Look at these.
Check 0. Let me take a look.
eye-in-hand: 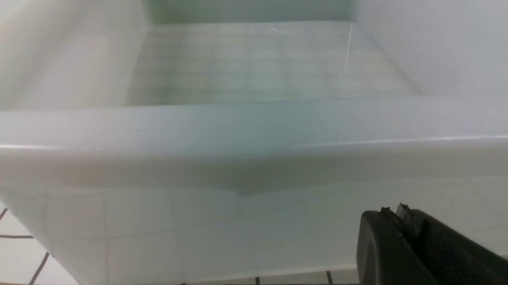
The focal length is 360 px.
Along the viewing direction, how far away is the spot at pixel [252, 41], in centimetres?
52.6 centimeters.
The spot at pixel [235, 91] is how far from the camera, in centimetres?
41.9 centimeters.
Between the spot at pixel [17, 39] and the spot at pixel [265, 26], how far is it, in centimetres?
42.7 centimeters.
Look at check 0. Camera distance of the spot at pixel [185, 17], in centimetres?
56.8 centimeters.
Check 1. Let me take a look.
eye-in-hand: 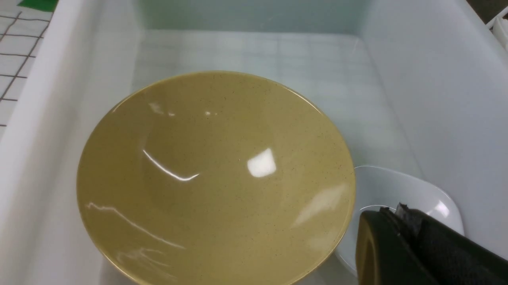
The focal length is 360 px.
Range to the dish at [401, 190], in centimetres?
38.2 centimeters.
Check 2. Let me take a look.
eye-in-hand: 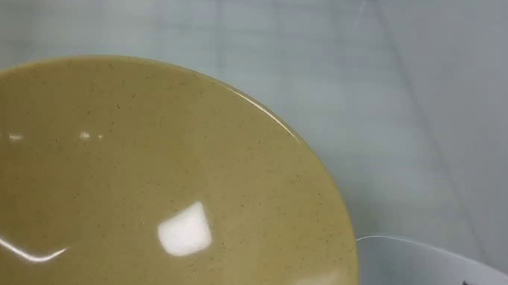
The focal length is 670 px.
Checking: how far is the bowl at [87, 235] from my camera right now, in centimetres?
36.0 centimeters.
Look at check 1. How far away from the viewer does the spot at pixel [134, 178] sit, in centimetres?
32.3 centimeters.
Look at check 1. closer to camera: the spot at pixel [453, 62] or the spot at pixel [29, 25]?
The spot at pixel [453, 62].
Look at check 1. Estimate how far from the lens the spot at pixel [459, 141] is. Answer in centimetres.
36.0 centimeters.
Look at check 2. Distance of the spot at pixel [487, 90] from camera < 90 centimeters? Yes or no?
Yes.
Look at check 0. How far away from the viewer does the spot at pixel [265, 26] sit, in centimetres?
56.9 centimeters.
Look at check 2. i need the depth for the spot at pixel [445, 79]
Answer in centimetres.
48.3 centimeters.
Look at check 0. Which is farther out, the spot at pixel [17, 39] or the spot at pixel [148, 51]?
The spot at pixel [148, 51].
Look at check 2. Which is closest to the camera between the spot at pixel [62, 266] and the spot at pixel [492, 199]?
The spot at pixel [62, 266].
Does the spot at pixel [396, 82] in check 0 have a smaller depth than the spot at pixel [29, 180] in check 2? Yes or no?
No.
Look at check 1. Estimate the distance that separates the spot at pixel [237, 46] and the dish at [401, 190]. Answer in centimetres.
30.6 centimeters.
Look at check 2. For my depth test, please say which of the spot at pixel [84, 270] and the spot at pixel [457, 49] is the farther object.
The spot at pixel [457, 49].
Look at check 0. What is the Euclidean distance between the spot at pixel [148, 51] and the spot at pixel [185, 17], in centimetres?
11.4 centimeters.
